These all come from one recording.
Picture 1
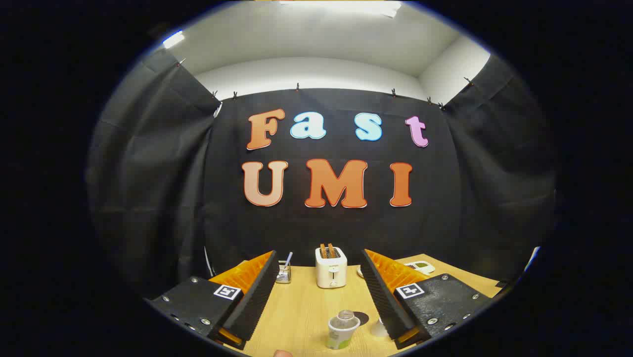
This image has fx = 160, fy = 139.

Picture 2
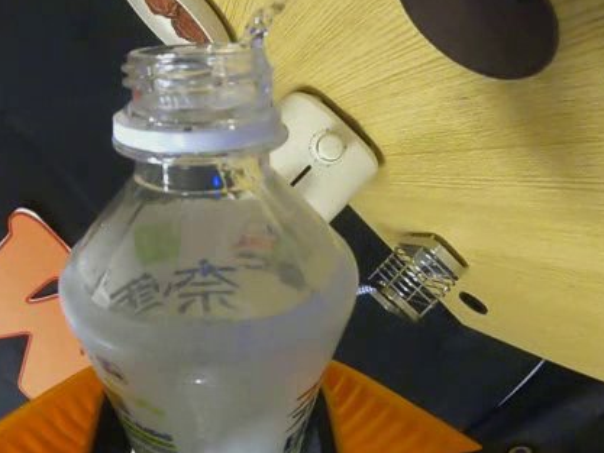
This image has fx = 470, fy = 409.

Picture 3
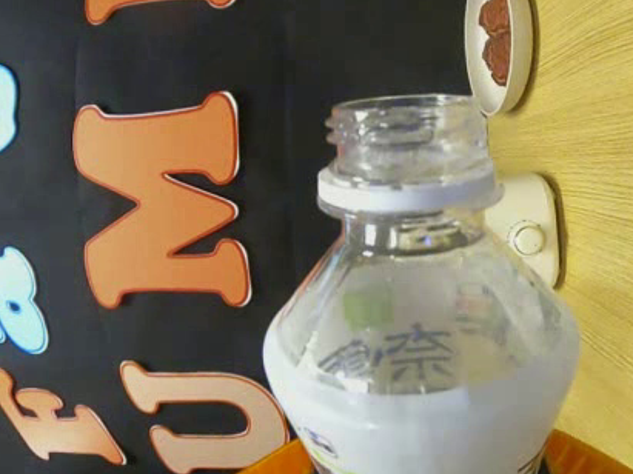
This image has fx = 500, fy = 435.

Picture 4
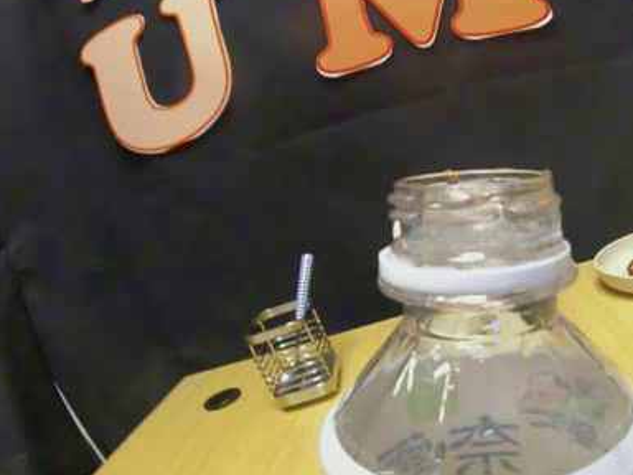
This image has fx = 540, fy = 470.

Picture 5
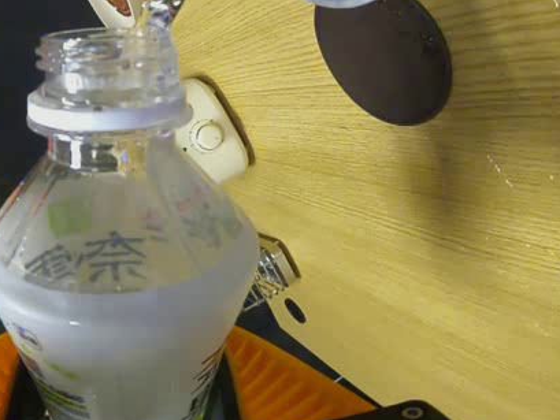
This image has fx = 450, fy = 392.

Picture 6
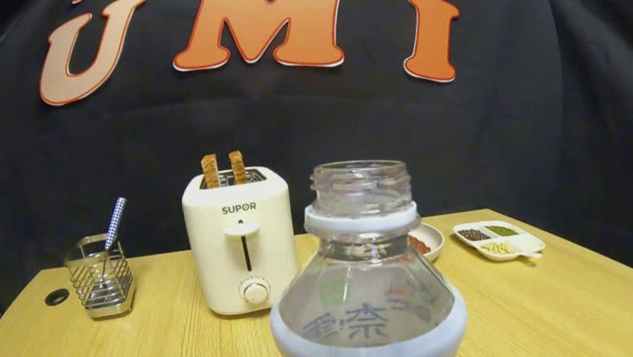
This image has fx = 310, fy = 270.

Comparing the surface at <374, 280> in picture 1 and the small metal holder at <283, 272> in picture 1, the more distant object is the small metal holder at <283, 272> in picture 1.
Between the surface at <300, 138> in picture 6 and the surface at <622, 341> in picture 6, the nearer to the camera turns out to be the surface at <622, 341> in picture 6.
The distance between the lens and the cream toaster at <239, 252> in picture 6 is 28.7 centimetres.
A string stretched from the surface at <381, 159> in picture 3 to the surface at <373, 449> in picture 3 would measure 5.7 centimetres.
